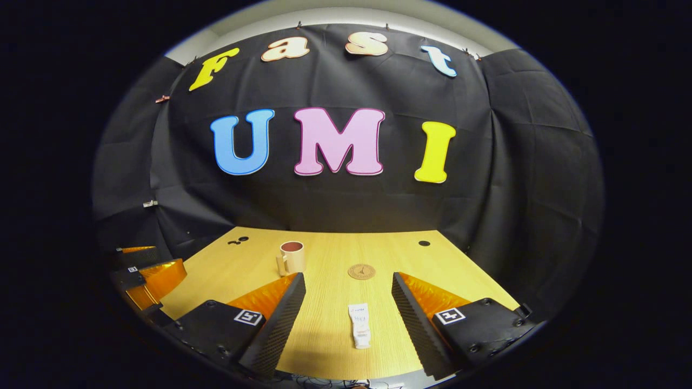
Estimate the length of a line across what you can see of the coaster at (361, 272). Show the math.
Actual size ≈ 9.4 cm
Edge pixels: (347, 272), (376, 272)
Apparent size = 376 - 347 = 29 px
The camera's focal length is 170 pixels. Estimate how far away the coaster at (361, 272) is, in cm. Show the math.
Depth = focal length * actual size / apparent size = 170 * 9.4 / 29 = 55.1 cm
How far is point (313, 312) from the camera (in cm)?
34.0
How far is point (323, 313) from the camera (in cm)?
34.0
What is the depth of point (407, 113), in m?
0.62
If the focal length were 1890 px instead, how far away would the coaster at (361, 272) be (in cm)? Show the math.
Depth = focal length * actual size / apparent size = 1890 * 9.4 / 29 = 612.6 cm
